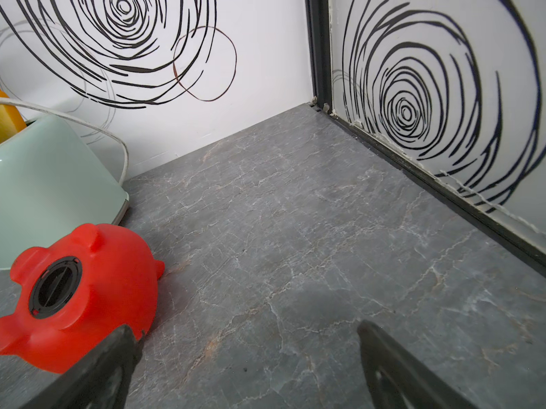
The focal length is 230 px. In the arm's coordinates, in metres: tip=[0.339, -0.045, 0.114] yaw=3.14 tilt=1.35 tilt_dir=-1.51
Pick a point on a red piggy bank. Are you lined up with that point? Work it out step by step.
Red piggy bank: pixel (87, 282)
Where the gripper would land if lowered vertically: (291, 400)
Gap right in the image ≈ -0.126 m
Gap up in the image ≈ 0.054 m
Image right, in the arm's axes = (cos(yaw), sin(yaw)) = (cos(3.14), sin(3.14)) = (-1.000, 0.002)
Image up, in the arm's axes = (-sin(yaw), cos(yaw)) = (-0.002, -1.000)
Move = gap right × image right + gap up × image up = -0.126 × (-1.000, 0.002) + 0.054 × (-0.002, -1.000) = (0.126, -0.054) m
Target = tip + move = (0.339, -0.045) + (0.126, -0.054) = (0.465, -0.099) m
Distance to move = √(0.126² + (-0.054)²) = 0.137 m
Lined up (within 0.02 m)? 0.137 ≥ 0.02, so no
